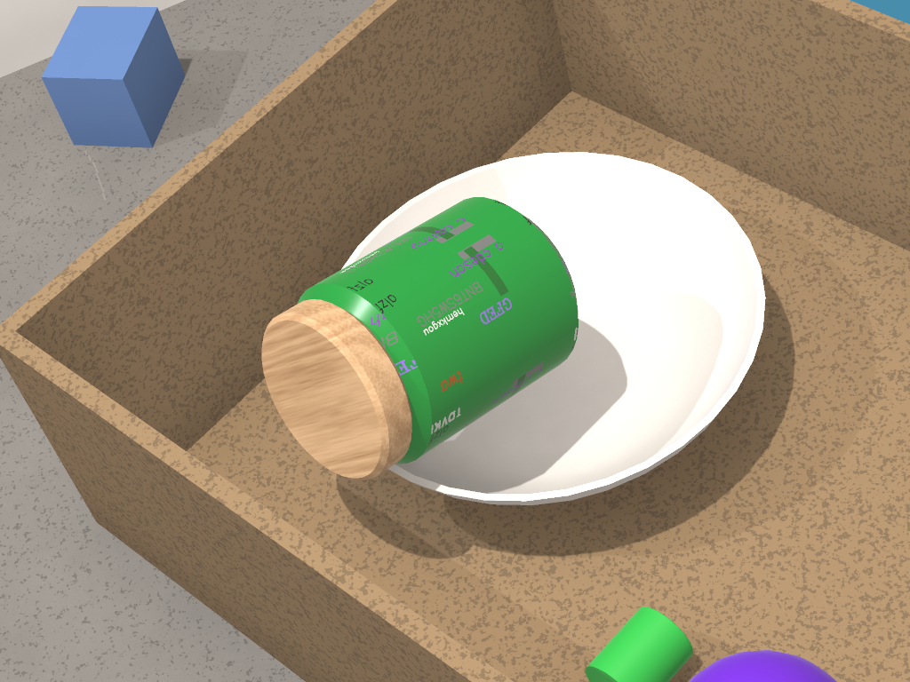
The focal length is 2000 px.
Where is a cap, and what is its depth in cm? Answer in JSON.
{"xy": [642, 651], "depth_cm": 69.4}
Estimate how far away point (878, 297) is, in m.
0.804
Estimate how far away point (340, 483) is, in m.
0.797
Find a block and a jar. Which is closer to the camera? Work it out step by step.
Block: pixel (114, 76), depth: about 92.0 cm
Jar: pixel (420, 337), depth: about 69.8 cm
Depths: 69.8 < 92.0
Answer: jar
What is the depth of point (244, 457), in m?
0.815
